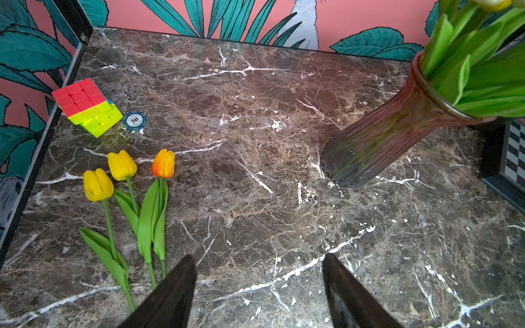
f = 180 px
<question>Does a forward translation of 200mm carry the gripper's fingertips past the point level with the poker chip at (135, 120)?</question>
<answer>No.</answer>
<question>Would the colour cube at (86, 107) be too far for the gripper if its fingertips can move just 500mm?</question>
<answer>No.</answer>
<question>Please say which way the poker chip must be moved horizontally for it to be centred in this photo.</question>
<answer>right</answer>
